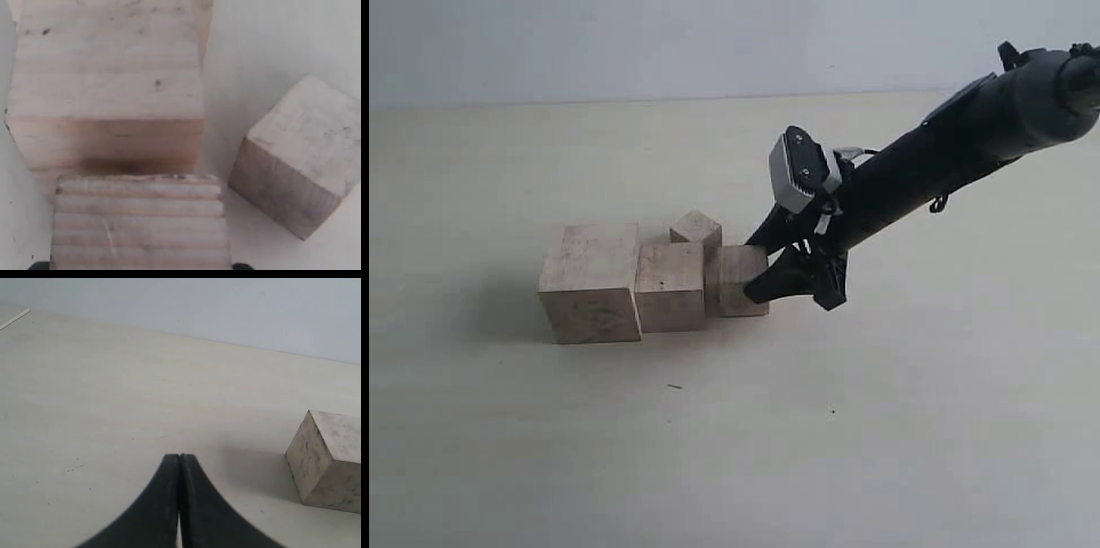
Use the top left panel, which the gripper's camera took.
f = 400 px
Input: How long is the smallest cube located at column 312, row 154, as best you can tell? A rough figure will do.
Output: Maybe 5 cm.
Input: Give me the width of the smallest cube located at column 312, row 154, please. A rough figure will do.
Output: 4 cm, roughly.
